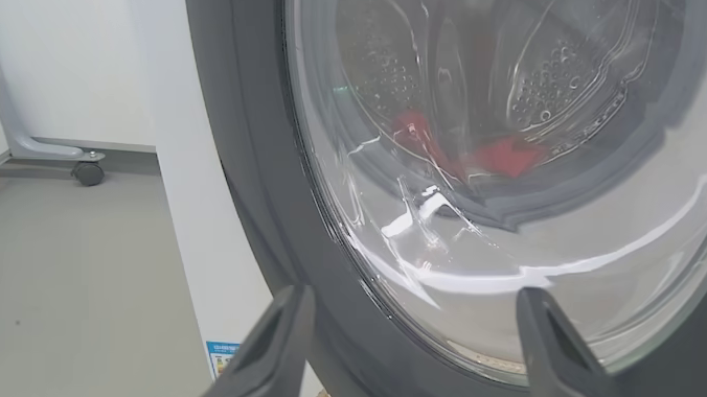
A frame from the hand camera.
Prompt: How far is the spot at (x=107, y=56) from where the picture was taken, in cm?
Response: Close to 94.5 cm.

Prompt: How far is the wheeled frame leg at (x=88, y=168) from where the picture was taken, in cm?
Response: Close to 103.7 cm.

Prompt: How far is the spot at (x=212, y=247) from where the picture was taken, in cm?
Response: Close to 46.6 cm.

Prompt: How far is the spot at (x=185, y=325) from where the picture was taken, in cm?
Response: Close to 71.8 cm.

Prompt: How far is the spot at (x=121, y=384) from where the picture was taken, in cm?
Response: Close to 63.1 cm.

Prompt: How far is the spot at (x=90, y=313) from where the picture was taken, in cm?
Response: Close to 74.1 cm.

